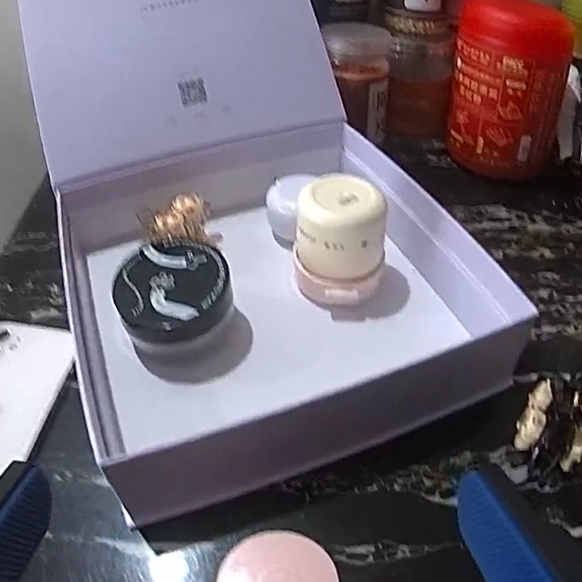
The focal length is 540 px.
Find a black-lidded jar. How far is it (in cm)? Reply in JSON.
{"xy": [174, 297], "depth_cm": 28.6}
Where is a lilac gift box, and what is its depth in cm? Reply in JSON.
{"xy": [179, 68], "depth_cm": 35.7}
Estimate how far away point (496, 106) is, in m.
0.38
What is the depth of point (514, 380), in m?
0.29
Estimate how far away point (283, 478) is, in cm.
25.5
